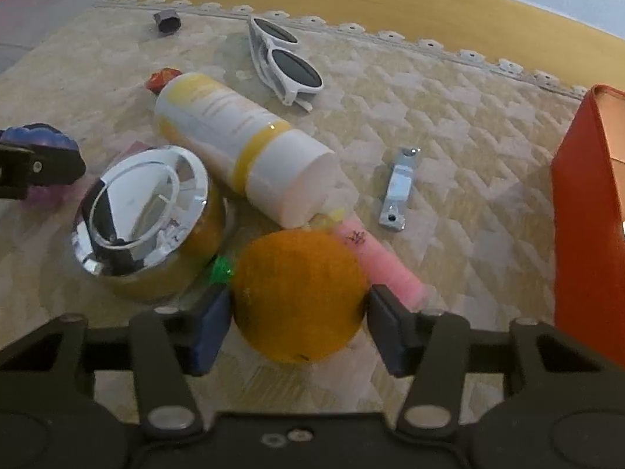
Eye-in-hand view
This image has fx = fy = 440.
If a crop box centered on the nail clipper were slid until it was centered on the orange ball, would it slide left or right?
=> Left
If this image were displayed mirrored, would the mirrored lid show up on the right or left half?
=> Right
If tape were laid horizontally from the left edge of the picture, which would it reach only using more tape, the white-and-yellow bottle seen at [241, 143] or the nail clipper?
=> The nail clipper
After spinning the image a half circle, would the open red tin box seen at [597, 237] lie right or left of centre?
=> Left
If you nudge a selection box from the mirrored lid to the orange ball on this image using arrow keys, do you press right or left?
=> Right
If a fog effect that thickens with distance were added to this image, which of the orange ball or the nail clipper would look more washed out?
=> The nail clipper
